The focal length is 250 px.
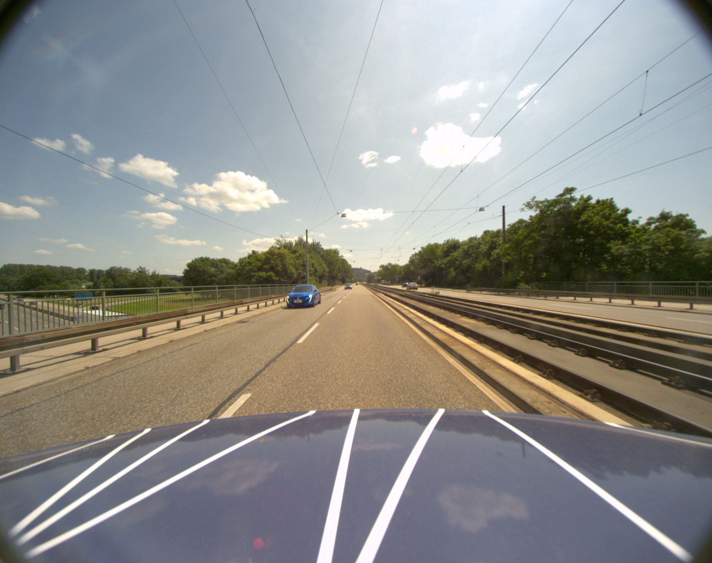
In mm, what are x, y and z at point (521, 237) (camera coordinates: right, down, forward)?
(20768, -5975, 31647)

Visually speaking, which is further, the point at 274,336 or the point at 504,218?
the point at 504,218

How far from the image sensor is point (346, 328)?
30.0 feet

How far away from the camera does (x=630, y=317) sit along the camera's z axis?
11473 millimetres

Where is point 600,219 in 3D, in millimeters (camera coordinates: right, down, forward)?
(22491, -6001, 23169)

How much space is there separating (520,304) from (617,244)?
12.0 metres

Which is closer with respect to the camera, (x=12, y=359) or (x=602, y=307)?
(x=12, y=359)

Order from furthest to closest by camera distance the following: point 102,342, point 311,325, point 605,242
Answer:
point 605,242, point 311,325, point 102,342

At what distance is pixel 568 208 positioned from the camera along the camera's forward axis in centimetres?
2614

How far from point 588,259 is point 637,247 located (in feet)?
21.5

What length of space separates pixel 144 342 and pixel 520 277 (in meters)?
37.7

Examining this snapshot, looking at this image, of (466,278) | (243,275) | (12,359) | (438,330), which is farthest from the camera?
(466,278)

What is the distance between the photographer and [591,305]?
55.4 feet

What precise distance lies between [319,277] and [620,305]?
6070cm

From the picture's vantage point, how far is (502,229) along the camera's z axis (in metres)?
42.4

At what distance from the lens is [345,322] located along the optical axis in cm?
1030

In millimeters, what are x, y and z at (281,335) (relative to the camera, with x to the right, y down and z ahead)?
(-2474, 1660, 8130)

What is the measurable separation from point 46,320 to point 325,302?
14.8m

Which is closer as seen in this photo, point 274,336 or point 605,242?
point 274,336

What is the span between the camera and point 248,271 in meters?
40.5

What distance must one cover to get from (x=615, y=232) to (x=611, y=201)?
5724mm

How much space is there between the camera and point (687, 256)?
19.3m

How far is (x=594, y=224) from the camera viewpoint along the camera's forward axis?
2381cm
